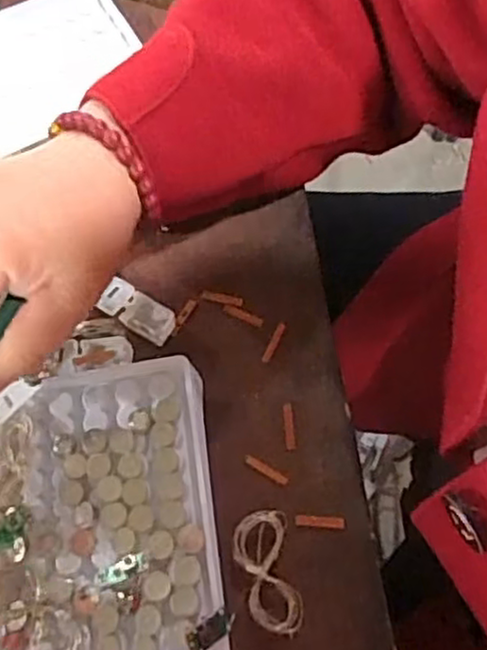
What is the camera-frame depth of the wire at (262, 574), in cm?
31.1
